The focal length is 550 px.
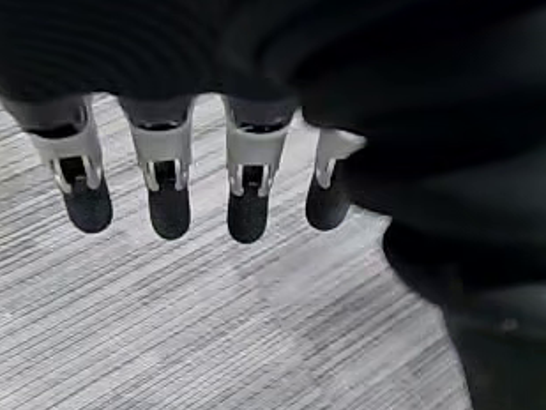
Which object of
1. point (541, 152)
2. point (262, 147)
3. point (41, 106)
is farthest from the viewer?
point (262, 147)

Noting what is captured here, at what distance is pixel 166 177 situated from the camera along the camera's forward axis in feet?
0.582

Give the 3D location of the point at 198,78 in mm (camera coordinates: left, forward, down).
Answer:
(12, 93, -20)

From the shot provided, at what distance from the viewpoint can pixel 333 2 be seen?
0.198ft

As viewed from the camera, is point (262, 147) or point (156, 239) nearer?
point (262, 147)

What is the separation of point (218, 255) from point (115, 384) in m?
0.199

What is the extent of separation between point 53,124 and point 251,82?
0.194 ft

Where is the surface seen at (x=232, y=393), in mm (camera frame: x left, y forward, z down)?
(49, 628, 223)

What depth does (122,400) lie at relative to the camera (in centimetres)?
58.4

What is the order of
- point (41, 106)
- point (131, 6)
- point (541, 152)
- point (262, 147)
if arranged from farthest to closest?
point (262, 147), point (41, 106), point (131, 6), point (541, 152)

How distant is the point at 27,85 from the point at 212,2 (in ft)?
0.135

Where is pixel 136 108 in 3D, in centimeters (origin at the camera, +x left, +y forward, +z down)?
(3.0, 12.6, -2.1)

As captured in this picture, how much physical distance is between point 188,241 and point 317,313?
18.9 cm

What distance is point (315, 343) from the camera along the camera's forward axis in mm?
686

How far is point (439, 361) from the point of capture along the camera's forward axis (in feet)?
2.419

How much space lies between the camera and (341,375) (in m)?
0.684

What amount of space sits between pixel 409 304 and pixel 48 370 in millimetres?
468

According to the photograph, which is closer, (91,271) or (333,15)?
(333,15)

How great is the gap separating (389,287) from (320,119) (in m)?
0.697

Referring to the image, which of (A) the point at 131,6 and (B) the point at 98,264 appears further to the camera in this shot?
(B) the point at 98,264

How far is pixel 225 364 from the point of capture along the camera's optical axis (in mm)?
637

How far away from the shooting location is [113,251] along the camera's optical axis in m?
0.635

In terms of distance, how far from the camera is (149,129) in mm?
143
